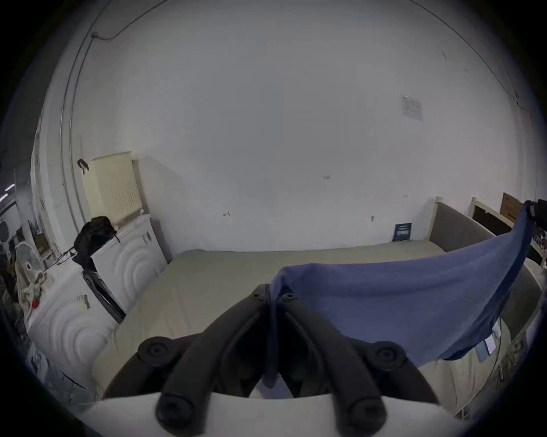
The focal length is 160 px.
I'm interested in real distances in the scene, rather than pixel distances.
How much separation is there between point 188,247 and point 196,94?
1.112 meters

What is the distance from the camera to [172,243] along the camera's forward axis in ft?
3.845

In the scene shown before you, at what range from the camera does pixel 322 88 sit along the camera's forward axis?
0.684m

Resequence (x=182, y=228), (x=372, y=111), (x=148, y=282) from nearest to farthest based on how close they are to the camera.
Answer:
(x=372, y=111) < (x=148, y=282) < (x=182, y=228)

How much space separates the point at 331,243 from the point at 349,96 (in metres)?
0.955

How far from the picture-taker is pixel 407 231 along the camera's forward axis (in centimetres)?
97.6

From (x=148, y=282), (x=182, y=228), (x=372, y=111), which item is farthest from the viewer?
(x=182, y=228)

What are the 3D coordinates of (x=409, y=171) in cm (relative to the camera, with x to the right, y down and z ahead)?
(91.9, -32.7, 81.3)

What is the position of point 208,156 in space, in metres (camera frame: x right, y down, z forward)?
(-0.394, -0.384, 0.883)

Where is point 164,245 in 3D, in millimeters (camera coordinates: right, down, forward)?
(-955, 226, 1191)

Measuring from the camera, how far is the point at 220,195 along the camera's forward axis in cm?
98.1

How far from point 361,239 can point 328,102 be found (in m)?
0.916

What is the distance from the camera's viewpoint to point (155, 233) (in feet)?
3.791

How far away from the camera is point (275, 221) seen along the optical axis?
40.11 inches

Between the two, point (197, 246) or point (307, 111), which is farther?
point (197, 246)

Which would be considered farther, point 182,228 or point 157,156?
point 182,228

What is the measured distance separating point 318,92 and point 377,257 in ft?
3.405

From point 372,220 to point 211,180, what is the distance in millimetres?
1094

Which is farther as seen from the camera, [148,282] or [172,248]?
[172,248]

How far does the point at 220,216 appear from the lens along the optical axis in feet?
3.406

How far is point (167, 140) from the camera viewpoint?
84.7 centimetres

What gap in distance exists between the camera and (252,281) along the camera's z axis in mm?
812

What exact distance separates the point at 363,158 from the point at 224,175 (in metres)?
0.842
